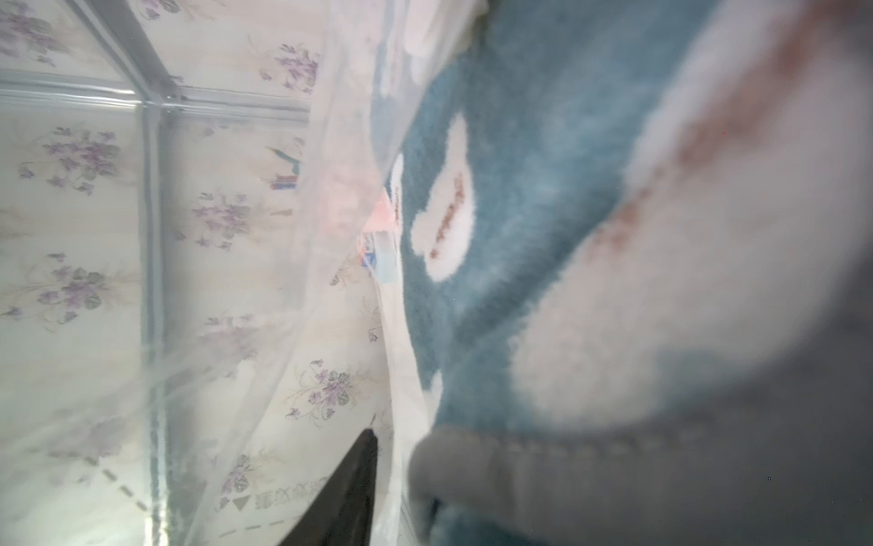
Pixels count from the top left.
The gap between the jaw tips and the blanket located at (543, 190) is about 76 mm.
